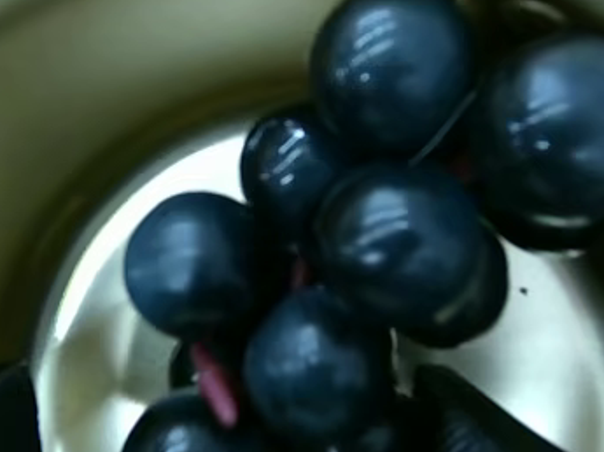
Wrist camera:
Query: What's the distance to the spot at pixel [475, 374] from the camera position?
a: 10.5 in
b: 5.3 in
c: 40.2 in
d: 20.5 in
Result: b: 5.3 in
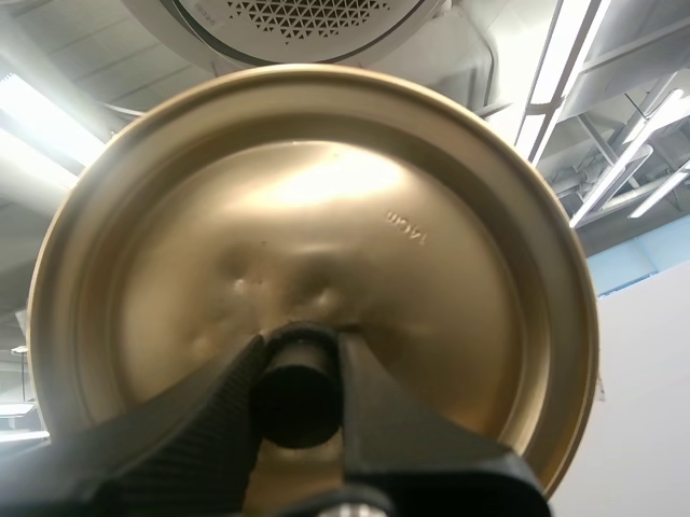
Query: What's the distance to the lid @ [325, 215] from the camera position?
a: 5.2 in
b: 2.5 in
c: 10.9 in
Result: a: 5.2 in
